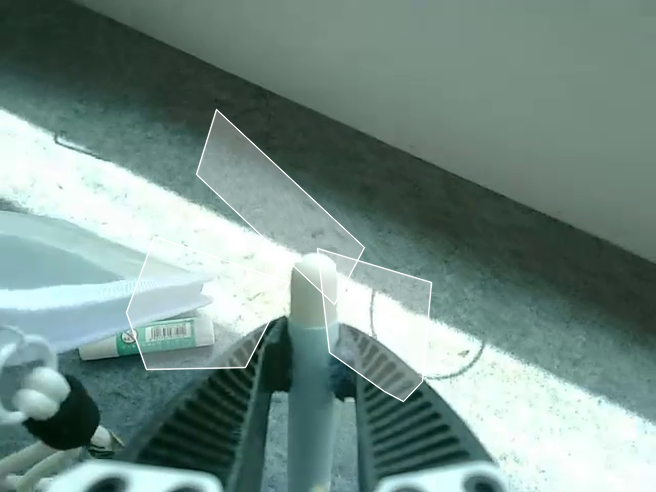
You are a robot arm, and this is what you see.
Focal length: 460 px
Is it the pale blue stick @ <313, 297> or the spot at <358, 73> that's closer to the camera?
The closer one is the pale blue stick @ <313, 297>.
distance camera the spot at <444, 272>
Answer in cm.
Around 38.6 cm.
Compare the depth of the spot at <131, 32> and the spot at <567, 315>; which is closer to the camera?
Pretty sure it's the spot at <567, 315>.
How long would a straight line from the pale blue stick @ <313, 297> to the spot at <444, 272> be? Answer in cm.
Close to 28.9 cm.
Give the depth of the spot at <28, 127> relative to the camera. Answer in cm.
The depth is 39.9 cm.
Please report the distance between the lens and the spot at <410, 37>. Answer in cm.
Estimated at 37.7 cm.
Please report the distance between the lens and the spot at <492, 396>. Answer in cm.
Looks like 33.2 cm.
